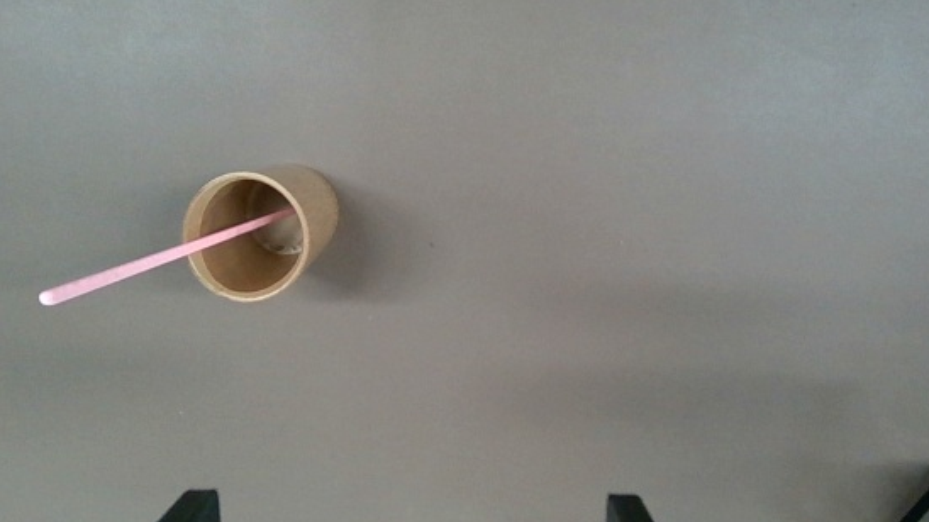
[request] If the gripper drifted off the brown cup at [253, 266] and ended up over the pink chopstick at [92, 283], which way did it drift, left or right?
[reply] Left
[request] In image pixels, stepping by dx = x of the pink chopstick at [92, 283] minus x of the brown cup at [253, 266] moves you which way, right or left?
[reply] Left
